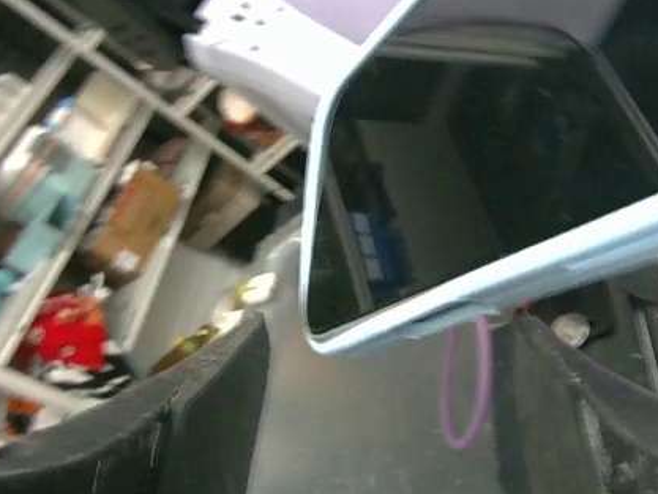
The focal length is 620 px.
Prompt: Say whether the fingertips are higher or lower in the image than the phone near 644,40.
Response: The fingertips are lower in the image.

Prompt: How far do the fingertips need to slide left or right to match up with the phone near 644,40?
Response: 3.5 cm to the right to line up with the phone near 644,40.

